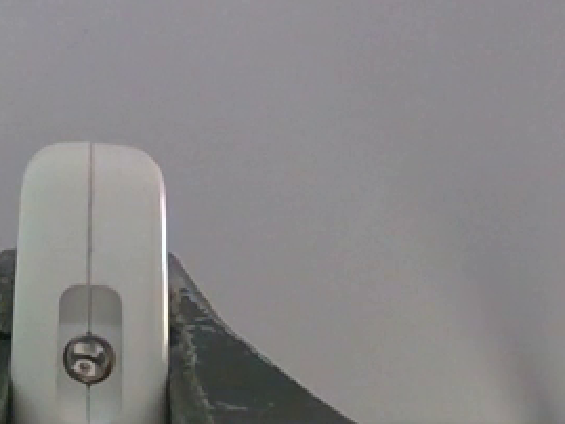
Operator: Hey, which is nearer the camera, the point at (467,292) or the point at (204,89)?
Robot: point at (204,89)
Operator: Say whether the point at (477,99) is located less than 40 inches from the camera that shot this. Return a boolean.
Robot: true
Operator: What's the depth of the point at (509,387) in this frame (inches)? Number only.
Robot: 38.1
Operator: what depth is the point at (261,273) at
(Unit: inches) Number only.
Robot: 33.3
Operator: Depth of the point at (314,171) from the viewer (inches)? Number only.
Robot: 31.8
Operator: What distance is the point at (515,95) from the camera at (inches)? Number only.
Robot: 32.1
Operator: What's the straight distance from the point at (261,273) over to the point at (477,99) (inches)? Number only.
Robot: 9.5
